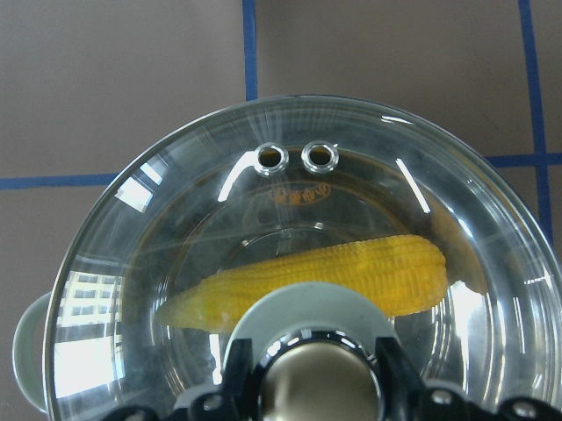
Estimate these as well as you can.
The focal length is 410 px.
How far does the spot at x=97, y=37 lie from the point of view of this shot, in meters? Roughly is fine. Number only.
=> 0.35
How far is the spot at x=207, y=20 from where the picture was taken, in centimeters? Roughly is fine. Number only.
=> 35
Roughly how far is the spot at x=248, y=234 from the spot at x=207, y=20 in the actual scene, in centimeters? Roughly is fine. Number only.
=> 22
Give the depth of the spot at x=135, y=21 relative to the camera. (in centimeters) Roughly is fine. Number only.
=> 35
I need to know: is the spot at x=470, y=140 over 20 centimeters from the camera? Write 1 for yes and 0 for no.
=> 1
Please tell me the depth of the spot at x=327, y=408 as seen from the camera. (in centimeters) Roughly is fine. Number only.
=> 13
